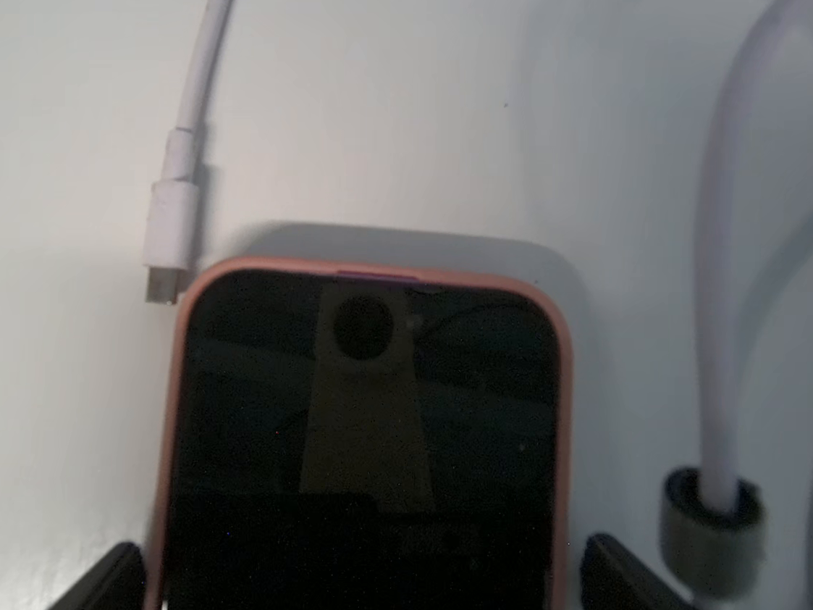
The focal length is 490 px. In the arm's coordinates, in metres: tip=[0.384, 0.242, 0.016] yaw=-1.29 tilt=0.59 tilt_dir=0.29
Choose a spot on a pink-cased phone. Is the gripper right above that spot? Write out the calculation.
Pink-cased phone: at (363, 430)
Spot straight below the gripper: (353, 557)
Gap right in the image ≈ 0.002 m
Gap up in the image ≈ 0.024 m
Image right, in the arm's axes = (cos(yaw), sin(yaw)) = (cos(-1.29), sin(-1.29)) = (0.277, -0.961)
Image up, in the arm's axes = (-sin(yaw), cos(yaw)) = (0.961, 0.277)
Move = gap right × image right + gap up × image up = 0.002 × (0.277, -0.961) + 0.024 × (0.961, 0.277) = (0.024, 0.005) m
New position = tip + move = (0.384, 0.242) + (0.024, 0.005) = (0.408, 0.247) m
Distance to move = √(0.024² + 0.005²) = 0.025 m
Lined up (within 0.02 m)? 0.025 ≥ 0.02, so no
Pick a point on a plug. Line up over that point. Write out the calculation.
Plug: at (171, 220)
Spot straight below the gripper: (353, 557)
Gap right in the image ≈ -0.038 m
Gap up in the image ≈ 0.062 m
Image right, in the arm's axes = (cos(yaw), sin(yaw)) = (cos(-1.29), sin(-1.29)) = (0.277, -0.961)
Image up, in the arm's axes = (-sin(yaw), cos(yaw)) = (0.961, 0.277)
Move = gap right × image right + gap up × image up = -0.038 × (0.277, -0.961) + 0.062 × (0.961, 0.277) = (0.049, 0.054) m
New position = tip + move = (0.384, 0.242) + (0.049, 0.054) = (0.433, 0.296) m
Distance to move = √(0.049² + 0.054²) = 0.073 m
Already lined up (within 0.02 m)? 0.073 ≥ 0.02, so no
